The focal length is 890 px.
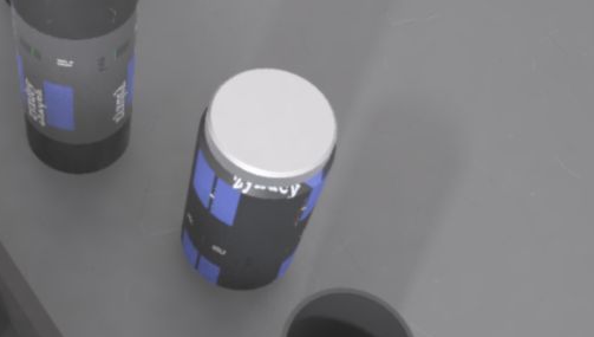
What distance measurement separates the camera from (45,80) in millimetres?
545

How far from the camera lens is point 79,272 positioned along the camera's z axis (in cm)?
59.4

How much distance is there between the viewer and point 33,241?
59.9cm

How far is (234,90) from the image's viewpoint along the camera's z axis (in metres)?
0.51

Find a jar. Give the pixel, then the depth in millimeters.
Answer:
[256,176], 486 millimeters

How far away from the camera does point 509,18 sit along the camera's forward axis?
797mm

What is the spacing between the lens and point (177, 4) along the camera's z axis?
0.73 m

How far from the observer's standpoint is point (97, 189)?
0.63 metres

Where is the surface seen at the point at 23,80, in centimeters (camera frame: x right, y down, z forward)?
(-17.8, -5.7, 56.9)

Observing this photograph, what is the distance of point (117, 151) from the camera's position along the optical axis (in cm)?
63.6
